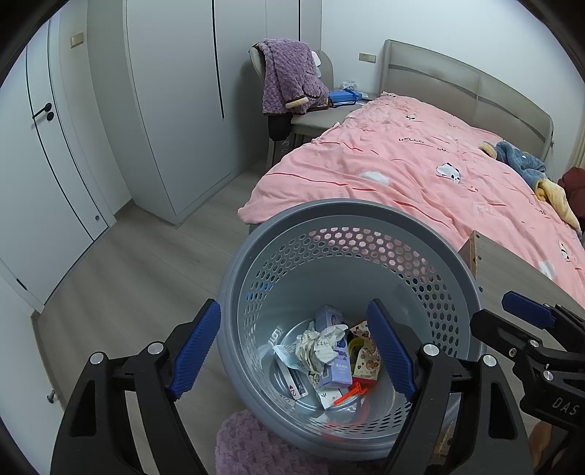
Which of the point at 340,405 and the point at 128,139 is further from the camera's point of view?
the point at 128,139

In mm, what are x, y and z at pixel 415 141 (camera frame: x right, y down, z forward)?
(460, -408, 689)

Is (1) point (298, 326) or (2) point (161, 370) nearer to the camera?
(2) point (161, 370)

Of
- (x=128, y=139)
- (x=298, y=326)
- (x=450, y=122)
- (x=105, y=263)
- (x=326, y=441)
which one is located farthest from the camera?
(x=450, y=122)

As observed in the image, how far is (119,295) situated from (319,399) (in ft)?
3.600

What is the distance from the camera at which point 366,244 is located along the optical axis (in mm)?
293

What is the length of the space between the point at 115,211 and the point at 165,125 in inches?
32.54

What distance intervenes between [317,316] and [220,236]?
87.7 cm

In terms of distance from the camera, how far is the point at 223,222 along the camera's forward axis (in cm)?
121.9

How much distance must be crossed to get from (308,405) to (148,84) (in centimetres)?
122.0

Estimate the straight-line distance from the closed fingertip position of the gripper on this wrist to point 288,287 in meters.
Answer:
0.184

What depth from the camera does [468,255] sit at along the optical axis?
268 millimetres

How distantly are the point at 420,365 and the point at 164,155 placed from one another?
1.202 meters

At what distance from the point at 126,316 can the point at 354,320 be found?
101.6 cm

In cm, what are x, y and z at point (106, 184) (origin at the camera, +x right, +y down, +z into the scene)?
(-124.8, -43.4, 106.0)

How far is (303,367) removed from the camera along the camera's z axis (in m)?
0.324

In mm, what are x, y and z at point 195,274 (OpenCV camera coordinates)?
(-467, 117, 991)

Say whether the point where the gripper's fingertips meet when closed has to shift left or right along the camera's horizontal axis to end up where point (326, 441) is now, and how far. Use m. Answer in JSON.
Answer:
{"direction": "right", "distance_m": 0.021}

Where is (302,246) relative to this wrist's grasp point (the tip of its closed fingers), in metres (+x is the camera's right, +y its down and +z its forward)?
(0.011, -0.039, 0.148)

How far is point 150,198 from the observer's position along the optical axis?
1.147 meters

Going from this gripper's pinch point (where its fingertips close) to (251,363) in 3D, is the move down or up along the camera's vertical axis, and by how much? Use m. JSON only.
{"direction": "down", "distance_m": 0.063}

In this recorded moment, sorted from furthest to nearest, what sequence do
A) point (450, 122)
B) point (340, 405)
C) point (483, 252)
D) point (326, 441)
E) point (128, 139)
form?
point (450, 122) > point (128, 139) > point (340, 405) > point (483, 252) > point (326, 441)

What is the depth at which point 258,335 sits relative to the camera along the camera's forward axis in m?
0.256

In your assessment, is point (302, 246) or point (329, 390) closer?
point (302, 246)

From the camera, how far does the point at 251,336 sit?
22.5 centimetres

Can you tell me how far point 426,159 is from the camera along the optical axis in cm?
59.8

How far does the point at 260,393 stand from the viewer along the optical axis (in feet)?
0.416
